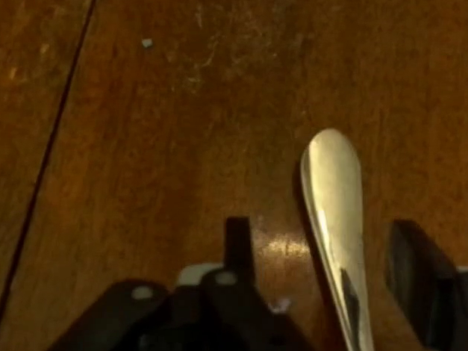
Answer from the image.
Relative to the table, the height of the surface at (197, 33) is 0 centimetres.
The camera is 19 centimetres above the table.
